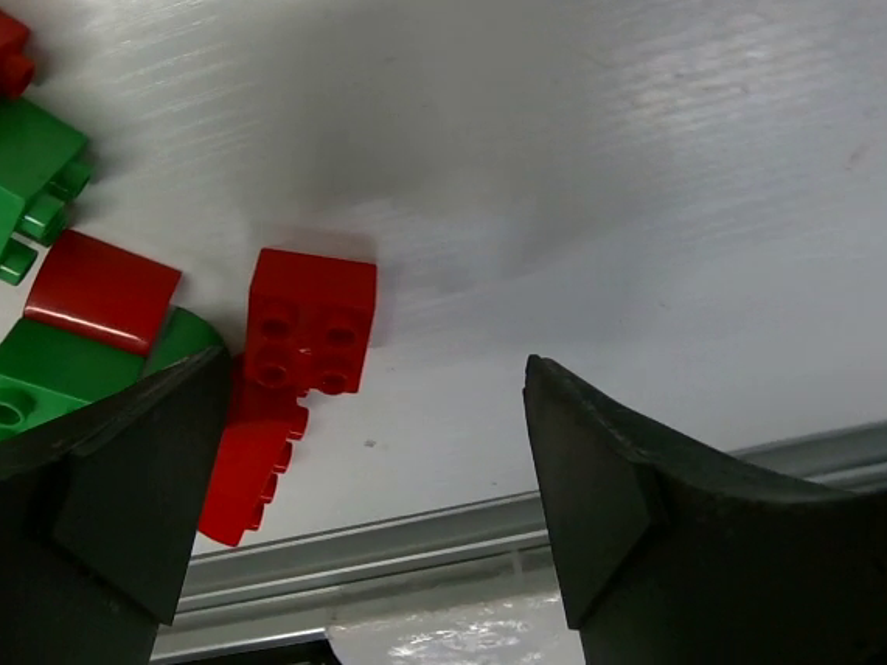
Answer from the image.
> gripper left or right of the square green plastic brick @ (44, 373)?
Right.
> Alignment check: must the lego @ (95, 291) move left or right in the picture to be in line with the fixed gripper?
Right.
